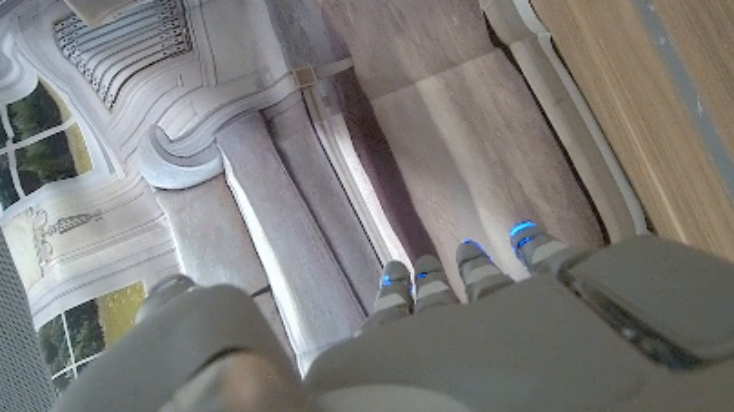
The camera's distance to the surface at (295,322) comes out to 0.524 m.
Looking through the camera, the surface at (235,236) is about 0.549 m away.
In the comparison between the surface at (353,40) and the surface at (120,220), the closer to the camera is the surface at (353,40).
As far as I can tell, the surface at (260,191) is 0.484 m from the camera.
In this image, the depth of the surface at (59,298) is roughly 0.604 m.
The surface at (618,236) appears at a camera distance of 0.406 m.
